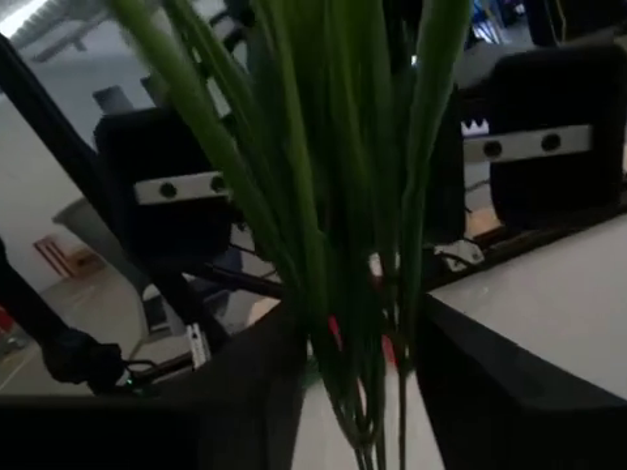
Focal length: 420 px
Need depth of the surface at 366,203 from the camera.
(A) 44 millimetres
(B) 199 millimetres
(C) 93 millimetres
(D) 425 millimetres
(C) 93 millimetres
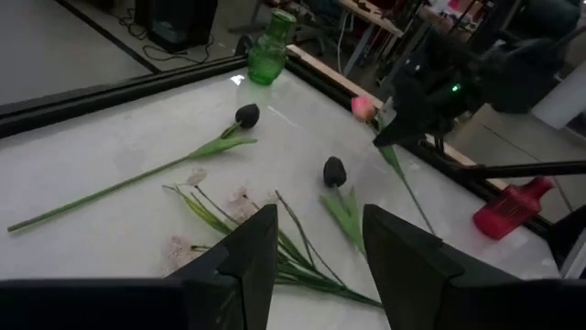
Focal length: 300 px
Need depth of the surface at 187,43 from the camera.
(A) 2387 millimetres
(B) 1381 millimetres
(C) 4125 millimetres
(A) 2387 millimetres
